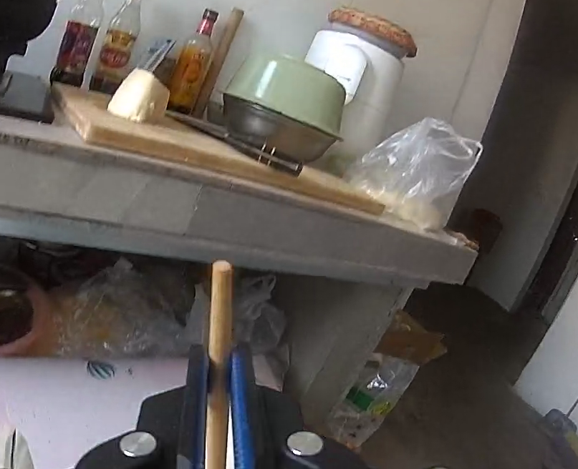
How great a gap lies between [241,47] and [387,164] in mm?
476

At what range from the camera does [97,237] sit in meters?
0.434

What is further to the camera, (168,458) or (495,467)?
(495,467)

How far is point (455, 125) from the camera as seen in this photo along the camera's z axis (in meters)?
1.503

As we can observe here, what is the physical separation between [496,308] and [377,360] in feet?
13.225

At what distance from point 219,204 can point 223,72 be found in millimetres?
616

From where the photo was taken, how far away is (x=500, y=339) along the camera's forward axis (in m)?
3.421

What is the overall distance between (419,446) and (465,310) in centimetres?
247.0

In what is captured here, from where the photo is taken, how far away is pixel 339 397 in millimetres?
878

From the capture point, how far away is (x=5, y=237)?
2.430ft

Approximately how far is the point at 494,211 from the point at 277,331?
4717 mm

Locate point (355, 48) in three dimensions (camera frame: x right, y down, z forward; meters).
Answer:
(0.147, -0.378, 0.842)

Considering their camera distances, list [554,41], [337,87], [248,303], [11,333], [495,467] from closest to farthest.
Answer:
[11,333]
[337,87]
[248,303]
[495,467]
[554,41]

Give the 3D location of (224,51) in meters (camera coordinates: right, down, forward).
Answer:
(-0.131, -0.412, 0.917)

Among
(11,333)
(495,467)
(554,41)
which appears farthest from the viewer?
(554,41)

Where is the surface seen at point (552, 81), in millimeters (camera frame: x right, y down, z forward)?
(3146, -1774, 4254)

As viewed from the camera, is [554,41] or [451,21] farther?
[554,41]

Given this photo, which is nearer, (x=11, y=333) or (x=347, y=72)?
(x=11, y=333)

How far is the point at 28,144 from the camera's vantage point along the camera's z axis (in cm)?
32.1

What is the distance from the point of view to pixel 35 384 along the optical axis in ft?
1.437

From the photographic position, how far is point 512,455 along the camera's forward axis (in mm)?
1755

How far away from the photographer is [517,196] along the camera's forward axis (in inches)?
181.41

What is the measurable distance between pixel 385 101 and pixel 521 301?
14.888 feet
